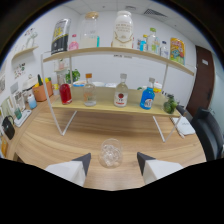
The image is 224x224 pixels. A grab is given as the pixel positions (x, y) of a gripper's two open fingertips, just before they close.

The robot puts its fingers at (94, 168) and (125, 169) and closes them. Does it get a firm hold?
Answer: No

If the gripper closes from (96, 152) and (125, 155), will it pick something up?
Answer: Yes

